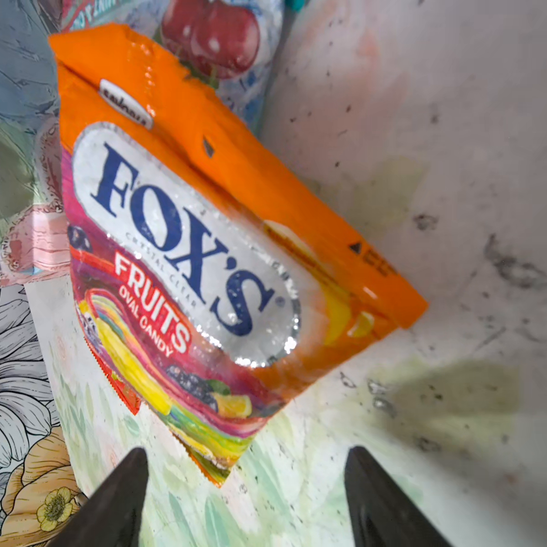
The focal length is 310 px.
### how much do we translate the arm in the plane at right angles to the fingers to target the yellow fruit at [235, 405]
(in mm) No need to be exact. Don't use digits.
Left five millimetres, up nine millimetres.

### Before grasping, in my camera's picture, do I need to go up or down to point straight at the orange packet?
Up.

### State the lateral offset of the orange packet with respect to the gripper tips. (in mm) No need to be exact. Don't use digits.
Left five millimetres.

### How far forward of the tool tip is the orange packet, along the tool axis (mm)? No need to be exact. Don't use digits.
Thirteen millimetres.

